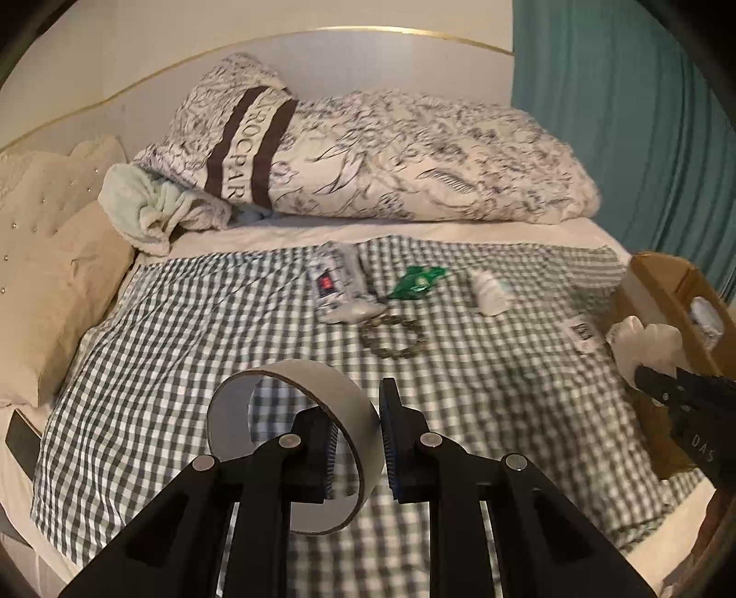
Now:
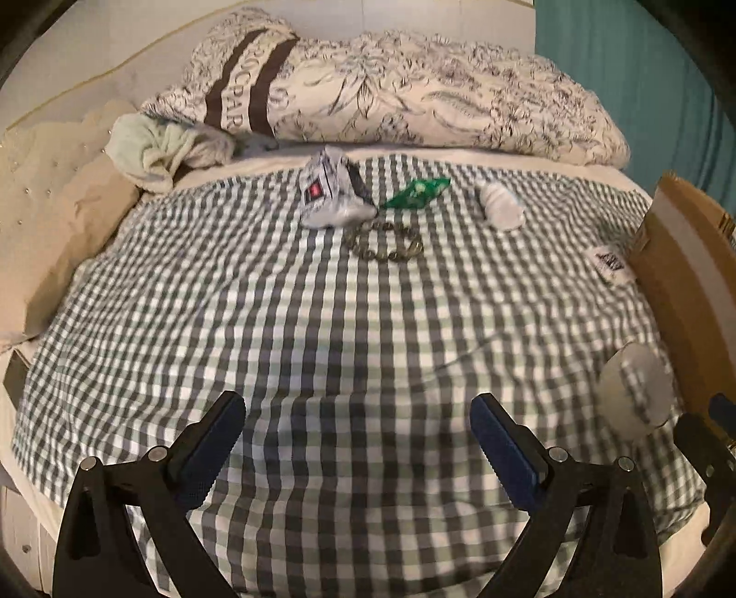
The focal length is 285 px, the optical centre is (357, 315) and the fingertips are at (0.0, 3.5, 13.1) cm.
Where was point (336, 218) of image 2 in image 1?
[352, 316]
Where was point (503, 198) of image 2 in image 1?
[494, 291]
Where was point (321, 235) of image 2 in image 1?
[338, 330]
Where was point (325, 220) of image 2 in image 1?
[341, 317]
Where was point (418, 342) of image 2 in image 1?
[432, 430]
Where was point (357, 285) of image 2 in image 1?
[378, 383]
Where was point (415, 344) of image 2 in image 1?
[430, 431]
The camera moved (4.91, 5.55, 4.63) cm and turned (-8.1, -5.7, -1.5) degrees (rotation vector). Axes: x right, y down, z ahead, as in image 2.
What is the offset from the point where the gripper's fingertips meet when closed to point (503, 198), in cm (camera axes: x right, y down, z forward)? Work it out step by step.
Match in image 1: (494, 291)
Lens distortion: too large to triangulate
Depth ≈ 26.4 cm
Right of the camera ≈ 16.0 cm
Down from the camera ≈ -12.9 cm
Offset = (right, down, depth) - fingertips = (16.0, -12.9, 26.4) - (0.0, 3.5, 13.1) = (16.0, -16.4, 13.3) cm
If I closed now, would that point be between the fingertips? no
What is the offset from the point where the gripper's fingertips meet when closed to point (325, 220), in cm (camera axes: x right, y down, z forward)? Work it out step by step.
Match in image 1: (341, 317)
Lens distortion: too large to triangulate
Depth ≈ 29.0 cm
Right of the camera ≈ -3.4 cm
Down from the camera ≈ -10.1 cm
Offset = (right, down, depth) - fingertips = (-3.4, -10.1, 29.0) - (0.0, 3.5, 13.1) = (-3.4, -13.6, 15.9) cm
If I closed now, would that point be between the fingertips? no
